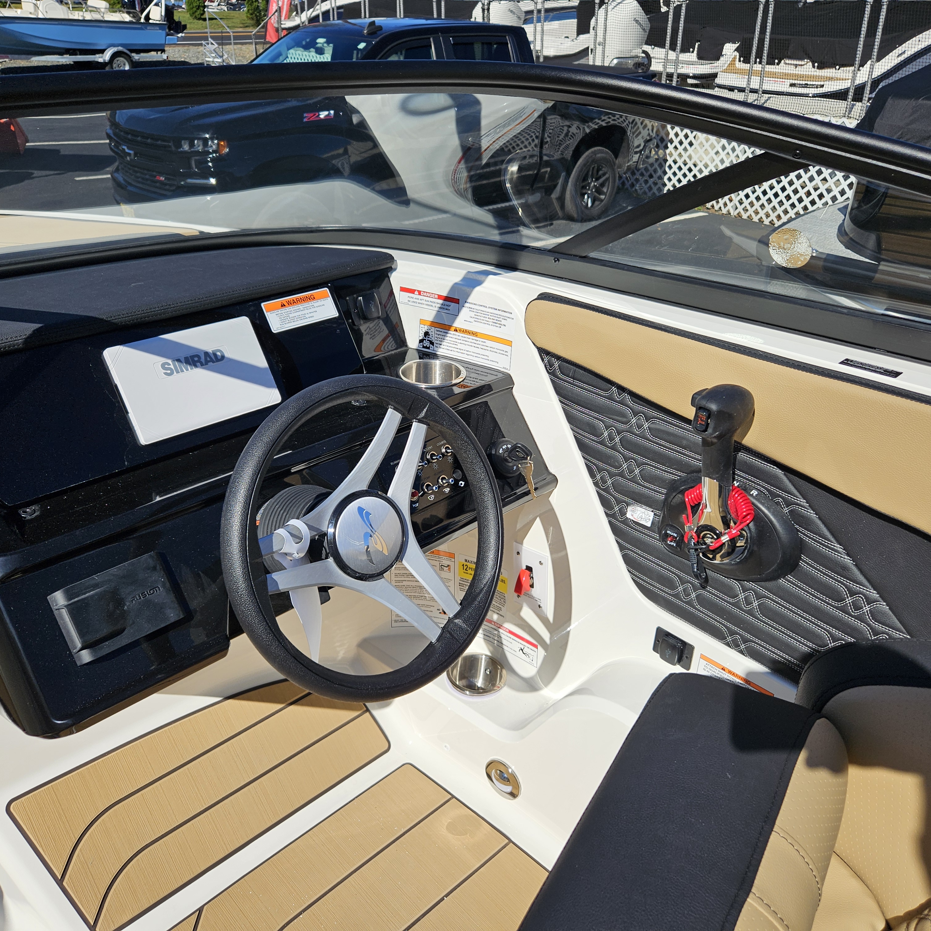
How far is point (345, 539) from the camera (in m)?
0.871
